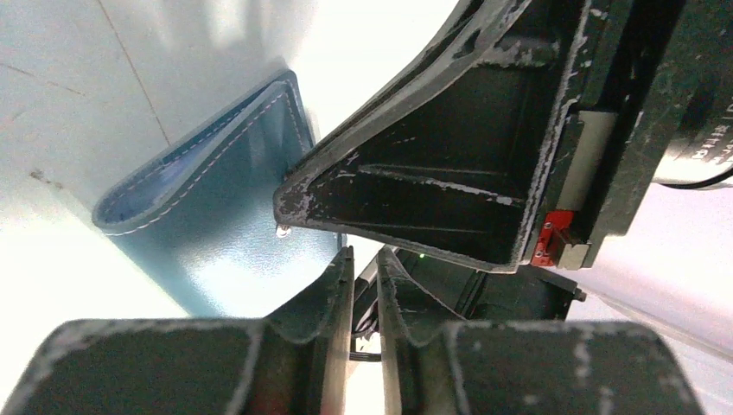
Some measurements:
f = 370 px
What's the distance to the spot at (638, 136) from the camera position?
The estimated depth of the spot at (638, 136) from the camera is 3.4 in.
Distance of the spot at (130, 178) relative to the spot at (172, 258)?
The direct distance between the spot at (172, 258) and the spot at (130, 178) works out to 1.0 in.
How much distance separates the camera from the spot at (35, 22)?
Seen from the camera, the spot at (35, 22) lies at a depth of 2.9 in.
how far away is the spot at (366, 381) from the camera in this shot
In this image, the depth of the spot at (366, 381) is roughly 17.2 in.
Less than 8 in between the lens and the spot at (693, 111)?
yes
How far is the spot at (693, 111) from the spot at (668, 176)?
The segment joining the spot at (693, 111) and the spot at (668, 176) has a length of 0.9 in.
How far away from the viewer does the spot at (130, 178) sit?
Relative to the camera, the spot at (130, 178) sits at a depth of 4.0 in.
